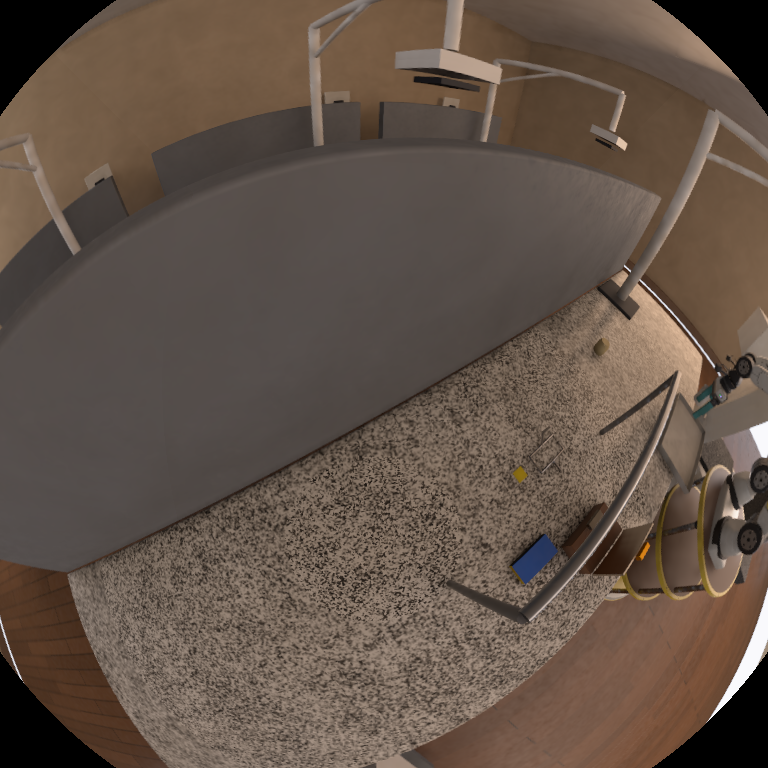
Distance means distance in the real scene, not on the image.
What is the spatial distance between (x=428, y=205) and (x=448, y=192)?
37mm

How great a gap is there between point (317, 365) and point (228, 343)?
0.543 feet

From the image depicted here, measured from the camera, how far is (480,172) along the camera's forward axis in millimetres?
302

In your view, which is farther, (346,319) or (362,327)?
(362,327)

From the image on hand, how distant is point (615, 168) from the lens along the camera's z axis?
228.3 cm

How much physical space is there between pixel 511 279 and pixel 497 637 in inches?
35.18

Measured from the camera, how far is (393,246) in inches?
13.55

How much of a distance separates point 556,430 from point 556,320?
52.9cm

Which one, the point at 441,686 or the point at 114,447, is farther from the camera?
the point at 441,686

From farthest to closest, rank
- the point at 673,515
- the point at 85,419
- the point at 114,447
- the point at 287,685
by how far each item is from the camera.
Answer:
the point at 673,515
the point at 287,685
the point at 114,447
the point at 85,419

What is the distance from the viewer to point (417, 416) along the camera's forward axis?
78.2cm

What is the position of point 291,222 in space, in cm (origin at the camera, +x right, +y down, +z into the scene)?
(-9.3, -16.3, 24.2)

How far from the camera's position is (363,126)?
2443mm

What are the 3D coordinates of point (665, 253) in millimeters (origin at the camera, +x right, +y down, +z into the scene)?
(4130, -1915, 2322)

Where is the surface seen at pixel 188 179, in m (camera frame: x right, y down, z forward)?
(-1.284, -1.343, 1.187)

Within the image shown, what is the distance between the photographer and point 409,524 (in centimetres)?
62.7

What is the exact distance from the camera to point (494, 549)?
59.0 centimetres

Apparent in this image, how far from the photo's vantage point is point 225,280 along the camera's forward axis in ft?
0.81

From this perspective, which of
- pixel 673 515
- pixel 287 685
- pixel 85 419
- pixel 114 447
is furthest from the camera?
pixel 673 515

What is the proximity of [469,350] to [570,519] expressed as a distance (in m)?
0.59

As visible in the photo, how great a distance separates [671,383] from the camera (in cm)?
42.7

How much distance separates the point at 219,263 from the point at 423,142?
274mm

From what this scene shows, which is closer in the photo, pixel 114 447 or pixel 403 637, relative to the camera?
pixel 114 447
